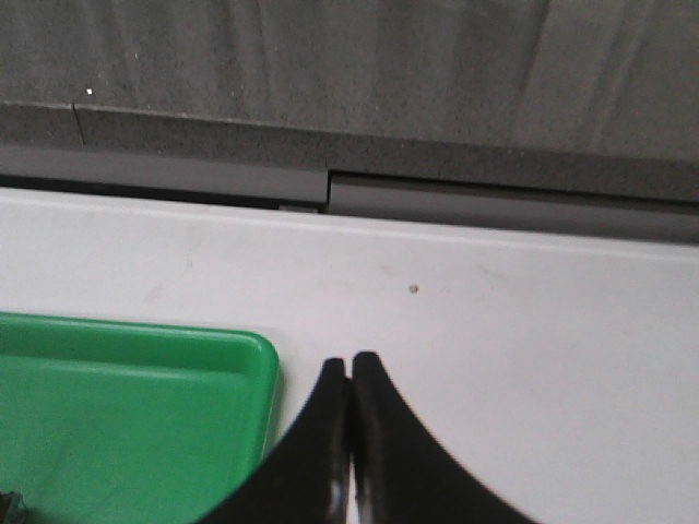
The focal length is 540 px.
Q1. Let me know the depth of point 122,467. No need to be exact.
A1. 337mm

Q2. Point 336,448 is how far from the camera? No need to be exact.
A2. 79mm

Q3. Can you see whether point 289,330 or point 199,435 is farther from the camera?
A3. point 289,330

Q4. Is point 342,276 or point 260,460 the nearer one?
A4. point 260,460

